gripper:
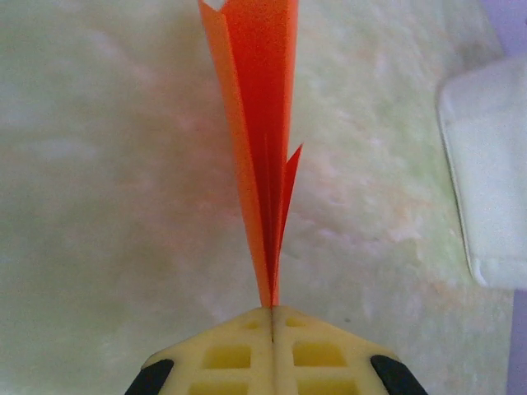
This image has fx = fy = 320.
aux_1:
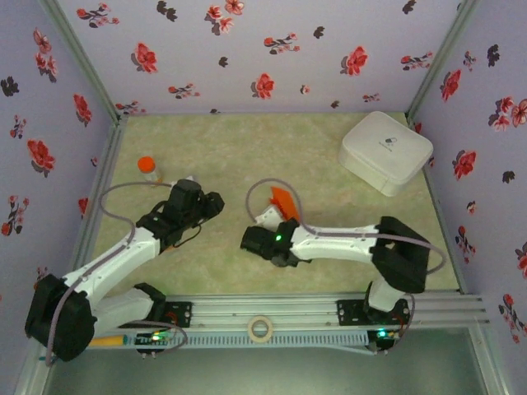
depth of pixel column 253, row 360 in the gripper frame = 65 mm.
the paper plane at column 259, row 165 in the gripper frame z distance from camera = 108 mm.
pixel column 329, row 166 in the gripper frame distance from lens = 242 mm.
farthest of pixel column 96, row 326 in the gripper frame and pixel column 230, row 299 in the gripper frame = Pixel column 230, row 299 in the gripper frame.
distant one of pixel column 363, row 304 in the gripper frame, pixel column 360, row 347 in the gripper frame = Pixel column 363, row 304 in the gripper frame.
